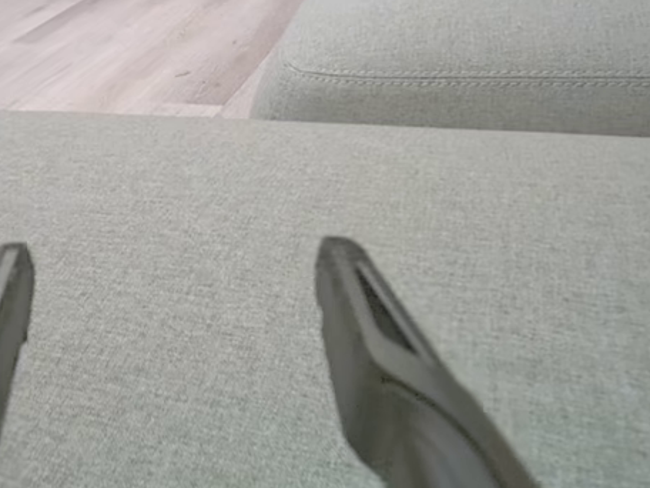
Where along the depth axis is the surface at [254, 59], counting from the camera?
147.2 cm

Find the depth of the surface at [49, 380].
20.7 cm

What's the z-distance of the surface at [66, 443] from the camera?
18.8 cm

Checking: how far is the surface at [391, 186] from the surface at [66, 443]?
17.3 cm

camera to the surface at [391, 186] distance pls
30.7 cm

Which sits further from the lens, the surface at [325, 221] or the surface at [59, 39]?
The surface at [59, 39]

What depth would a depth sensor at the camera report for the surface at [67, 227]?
27.9 cm

